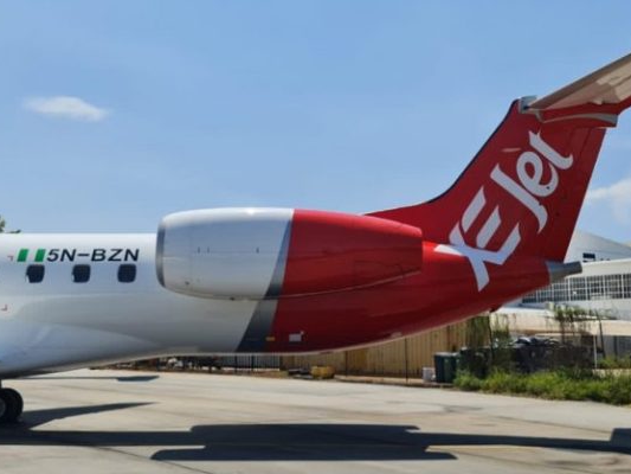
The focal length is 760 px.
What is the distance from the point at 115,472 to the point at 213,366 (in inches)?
1290

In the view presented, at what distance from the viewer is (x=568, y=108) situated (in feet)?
44.6

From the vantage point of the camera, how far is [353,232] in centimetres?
1332

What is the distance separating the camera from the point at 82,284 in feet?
48.1

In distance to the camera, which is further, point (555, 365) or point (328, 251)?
point (555, 365)

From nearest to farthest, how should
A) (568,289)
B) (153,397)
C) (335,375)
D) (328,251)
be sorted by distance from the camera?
(328,251)
(153,397)
(335,375)
(568,289)

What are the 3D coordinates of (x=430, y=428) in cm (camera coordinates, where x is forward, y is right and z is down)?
(1538, 234, 389)

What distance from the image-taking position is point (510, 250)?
1403 cm

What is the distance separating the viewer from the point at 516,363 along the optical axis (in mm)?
26725

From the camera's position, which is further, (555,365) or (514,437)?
(555,365)

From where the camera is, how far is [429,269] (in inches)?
544

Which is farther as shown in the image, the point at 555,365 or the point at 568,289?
the point at 568,289

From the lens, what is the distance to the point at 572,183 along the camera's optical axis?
14.0 m

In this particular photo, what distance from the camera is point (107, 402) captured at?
854 inches

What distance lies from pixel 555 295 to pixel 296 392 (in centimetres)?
4383

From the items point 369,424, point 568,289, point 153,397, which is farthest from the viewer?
point 568,289

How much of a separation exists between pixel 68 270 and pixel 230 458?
5.42m

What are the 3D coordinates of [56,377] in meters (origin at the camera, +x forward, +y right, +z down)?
(37.46, -12.58, 6.82)

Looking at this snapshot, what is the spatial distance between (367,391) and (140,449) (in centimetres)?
1420

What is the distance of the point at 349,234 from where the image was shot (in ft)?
43.6

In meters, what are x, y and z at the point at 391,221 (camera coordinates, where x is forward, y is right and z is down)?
(14.64, 1.47, -0.31)

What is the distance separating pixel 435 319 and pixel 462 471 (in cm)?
399

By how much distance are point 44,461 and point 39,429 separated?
176 inches
